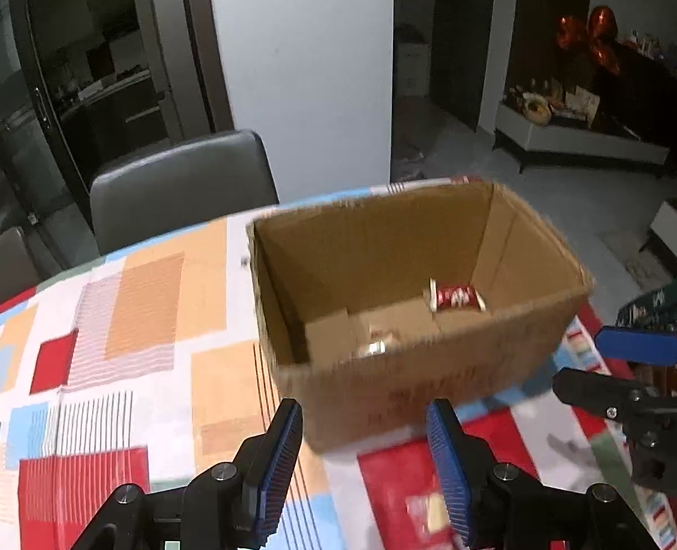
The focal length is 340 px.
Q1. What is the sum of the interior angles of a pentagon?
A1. The interior angles of a simple pentagon sum to 540 degrees.

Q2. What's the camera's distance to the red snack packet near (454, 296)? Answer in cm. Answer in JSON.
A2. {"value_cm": 35.5}

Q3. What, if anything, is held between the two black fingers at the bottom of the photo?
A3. Nothing appears to be held between the fingers, which are open.

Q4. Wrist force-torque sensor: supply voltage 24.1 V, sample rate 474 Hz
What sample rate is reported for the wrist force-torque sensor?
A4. 474 Hz

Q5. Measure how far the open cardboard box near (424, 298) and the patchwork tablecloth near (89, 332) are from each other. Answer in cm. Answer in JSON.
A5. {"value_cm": 47.2}

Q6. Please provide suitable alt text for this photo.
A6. An open cardboard box containing a small red packet stands on a colourful patterned tablecloth, with black gripper fingers in the foreground.

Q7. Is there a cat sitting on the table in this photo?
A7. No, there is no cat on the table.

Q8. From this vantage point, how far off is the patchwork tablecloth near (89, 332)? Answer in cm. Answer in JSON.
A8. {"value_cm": 40.5}

